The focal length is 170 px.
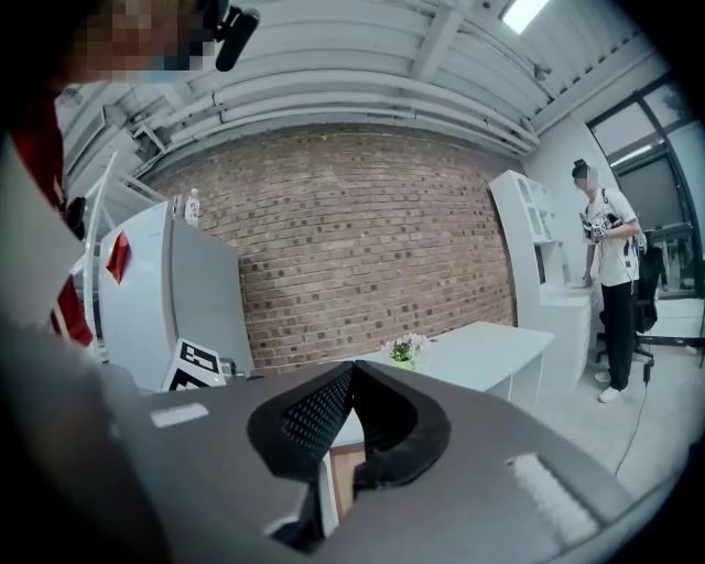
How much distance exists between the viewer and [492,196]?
124.4 centimetres

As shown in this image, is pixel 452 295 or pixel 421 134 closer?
pixel 452 295

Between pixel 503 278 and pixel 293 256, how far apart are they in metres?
1.710

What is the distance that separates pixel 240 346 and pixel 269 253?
54.7 cm

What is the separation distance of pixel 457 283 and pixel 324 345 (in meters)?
1.011

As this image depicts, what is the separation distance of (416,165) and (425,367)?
140.2 centimetres

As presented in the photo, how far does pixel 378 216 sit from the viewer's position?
104.8cm

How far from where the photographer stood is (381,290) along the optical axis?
39.88 inches

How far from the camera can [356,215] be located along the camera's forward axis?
1027 millimetres

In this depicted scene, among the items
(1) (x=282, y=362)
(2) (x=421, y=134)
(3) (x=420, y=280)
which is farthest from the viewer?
(2) (x=421, y=134)

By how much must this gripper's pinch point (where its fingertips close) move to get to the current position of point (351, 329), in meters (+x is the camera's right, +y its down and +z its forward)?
(-0.008, 0.253, 0.863)

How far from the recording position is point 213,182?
0.906 metres

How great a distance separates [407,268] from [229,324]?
104.8 cm

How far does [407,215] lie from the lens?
1.079 m

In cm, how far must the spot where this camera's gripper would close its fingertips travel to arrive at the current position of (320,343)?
91.4

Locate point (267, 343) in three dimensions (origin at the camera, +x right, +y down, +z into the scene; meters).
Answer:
(-0.523, 0.385, 0.891)

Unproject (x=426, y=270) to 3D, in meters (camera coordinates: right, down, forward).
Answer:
(0.489, -0.058, 1.068)

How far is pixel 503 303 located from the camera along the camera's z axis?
1161 millimetres

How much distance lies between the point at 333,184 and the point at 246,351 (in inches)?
45.33

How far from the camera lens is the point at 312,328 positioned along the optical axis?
0.937m

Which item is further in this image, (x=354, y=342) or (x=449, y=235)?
(x=449, y=235)

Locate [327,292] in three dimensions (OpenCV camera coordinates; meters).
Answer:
(-0.158, 0.080, 0.966)

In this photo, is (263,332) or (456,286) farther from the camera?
(456,286)

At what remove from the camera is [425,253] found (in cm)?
107.7

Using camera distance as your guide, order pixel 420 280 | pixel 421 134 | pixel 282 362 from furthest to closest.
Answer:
pixel 421 134, pixel 420 280, pixel 282 362

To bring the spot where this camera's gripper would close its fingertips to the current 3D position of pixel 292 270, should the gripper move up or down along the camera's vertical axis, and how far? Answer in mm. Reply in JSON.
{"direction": "up", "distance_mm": 103}

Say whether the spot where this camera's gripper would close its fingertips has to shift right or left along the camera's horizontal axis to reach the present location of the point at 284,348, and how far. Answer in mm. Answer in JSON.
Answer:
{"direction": "left", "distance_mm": 408}
